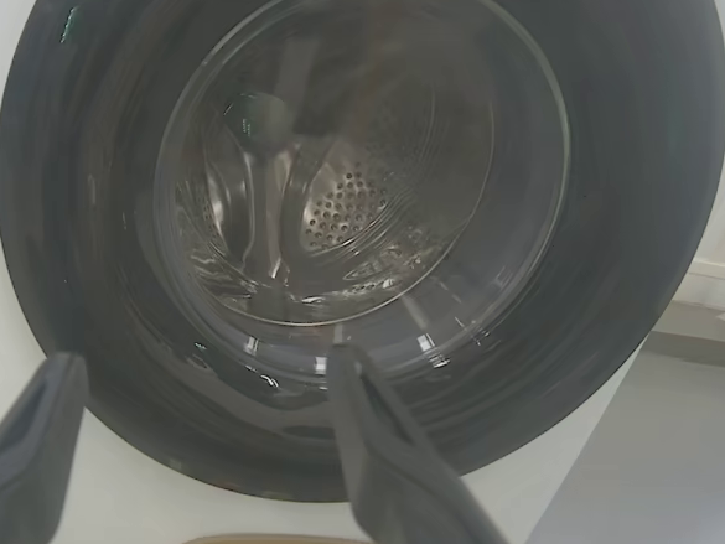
Question: The point at <647, 384>: less than 100 cm from camera?
[A] No
[B] Yes
Answer: A

Question: I'd like the distance from the camera to the point at <444, 218>.
[A] 21 cm
[B] 33 cm
[C] 14 cm
[D] 52 cm
Answer: D

Question: depth from camera for the point at <614, 532>
[A] 49 cm
[B] 198 cm
[C] 99 cm
Answer: C

Question: quick q: the point at <60, 374> under 17 cm from the cam?
[A] Yes
[B] No
Answer: A

Question: The point at <138, 341> is how far from the camera?
[A] 41 cm
[B] 82 cm
[C] 326 cm
[D] 164 cm
Answer: A

Question: In this image, which is closer: the point at <143, 39> or the point at <659, 136>?
[A] the point at <659, 136>
[B] the point at <143, 39>
Answer: B

Question: Measure the point at <444, 218> to the point at <60, 374>, straight line.
[A] 45 cm
[B] 28 cm
Answer: A

